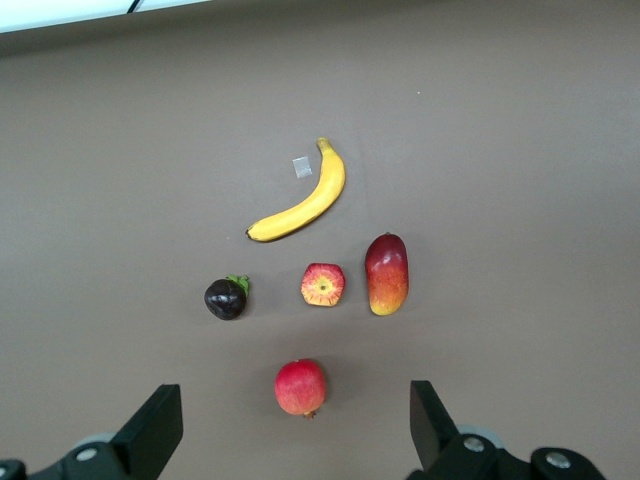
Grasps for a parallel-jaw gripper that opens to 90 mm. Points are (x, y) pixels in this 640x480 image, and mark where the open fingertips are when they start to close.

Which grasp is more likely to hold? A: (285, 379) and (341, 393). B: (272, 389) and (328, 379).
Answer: B

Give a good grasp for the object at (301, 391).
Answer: [[271, 381], [329, 391]]

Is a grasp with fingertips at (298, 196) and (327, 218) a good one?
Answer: Yes

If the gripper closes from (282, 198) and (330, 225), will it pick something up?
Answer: Yes

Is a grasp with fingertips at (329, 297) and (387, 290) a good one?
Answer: No

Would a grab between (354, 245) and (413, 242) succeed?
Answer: No

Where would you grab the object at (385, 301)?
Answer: [[358, 275], [412, 270]]

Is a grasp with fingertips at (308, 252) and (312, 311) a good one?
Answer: Yes

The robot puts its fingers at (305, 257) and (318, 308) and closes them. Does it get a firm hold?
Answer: Yes

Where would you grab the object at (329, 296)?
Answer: [[297, 279], [350, 284]]

